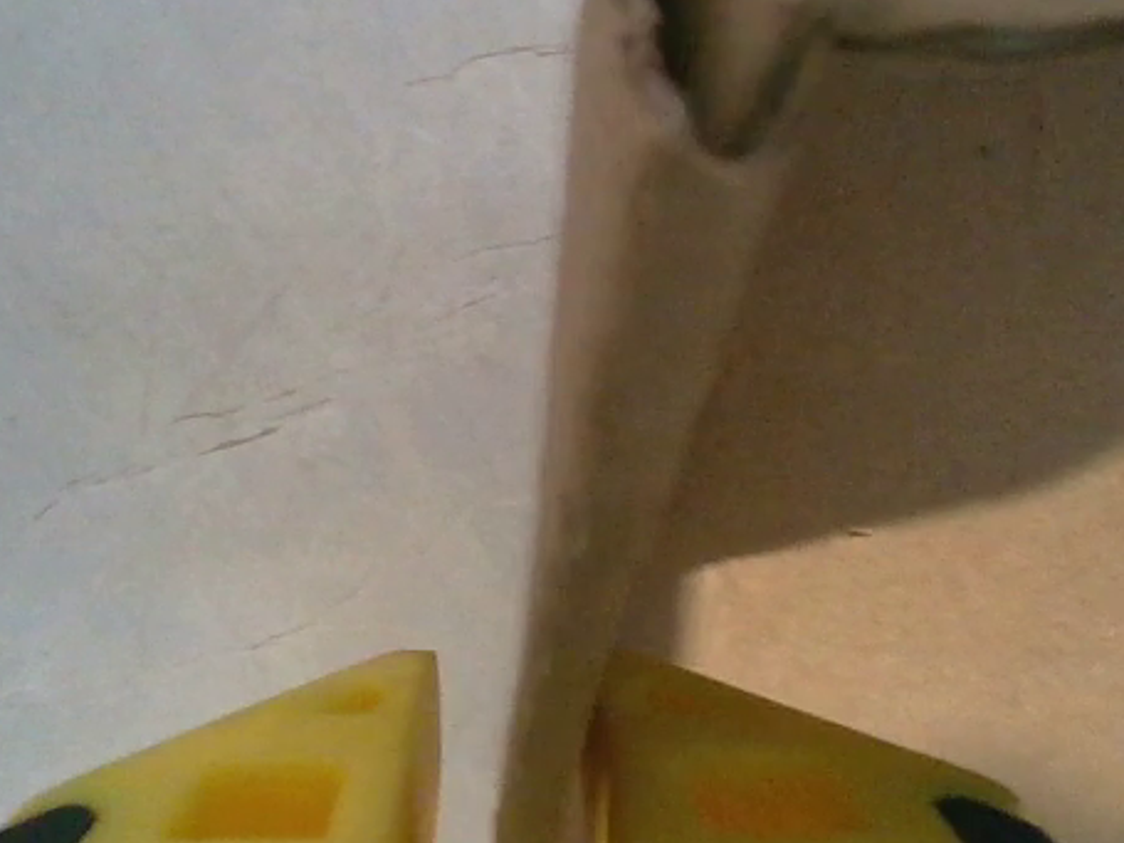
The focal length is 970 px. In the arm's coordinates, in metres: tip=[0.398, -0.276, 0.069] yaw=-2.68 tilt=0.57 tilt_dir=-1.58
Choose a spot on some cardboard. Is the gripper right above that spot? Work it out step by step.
Cardboard: at (925, 446)
Spot straight below the gripper: (418, 602)
Gap right in the picture ≈ 0.067 m
Gap up in the picture ≈ 0.021 m
Picture right, in the arm's axes = (cos(yaw), sin(yaw)) = (cos(-2.68), sin(-2.68)) = (-0.895, -0.445)
Picture up, in the arm's axes = (-sin(yaw), cos(yaw)) = (0.445, -0.895)
Move = gap right * picture right + gap up * picture up = 0.067 * (-0.895, -0.445) + 0.021 * (0.445, -0.895) = (-0.051, -0.049) m
Target = tip + move = (0.398, -0.276) + (-0.051, -0.049) = (0.347, -0.325) m
Length of the move = sqrt((-0.051)^2 + (-0.049)^2) = 0.071 m
Lined up (within 0.02 m)? 0.071 >= 0.02, so no
